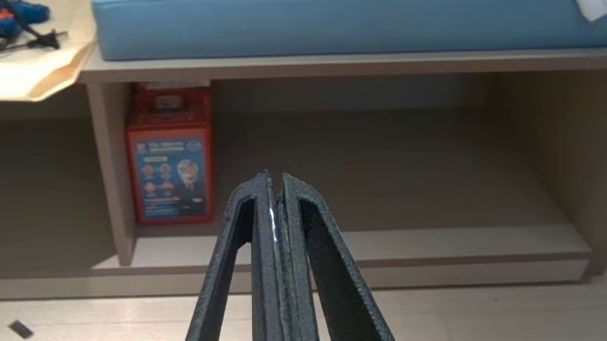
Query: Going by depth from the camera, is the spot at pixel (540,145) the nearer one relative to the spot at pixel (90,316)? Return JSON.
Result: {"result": false}
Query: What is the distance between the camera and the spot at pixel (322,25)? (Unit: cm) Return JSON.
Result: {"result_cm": 76.0}
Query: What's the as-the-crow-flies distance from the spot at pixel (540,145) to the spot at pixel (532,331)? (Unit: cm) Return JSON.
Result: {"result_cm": 38.3}
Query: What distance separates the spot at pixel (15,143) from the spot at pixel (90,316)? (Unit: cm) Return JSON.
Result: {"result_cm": 48.0}
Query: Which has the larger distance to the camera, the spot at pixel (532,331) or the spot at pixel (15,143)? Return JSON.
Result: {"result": "spot at pixel (15,143)"}
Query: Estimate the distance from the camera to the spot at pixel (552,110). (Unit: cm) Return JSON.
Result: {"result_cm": 115.6}
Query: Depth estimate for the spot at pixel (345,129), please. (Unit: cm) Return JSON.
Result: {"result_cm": 129.5}
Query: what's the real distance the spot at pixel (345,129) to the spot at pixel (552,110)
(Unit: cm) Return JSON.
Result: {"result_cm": 39.5}
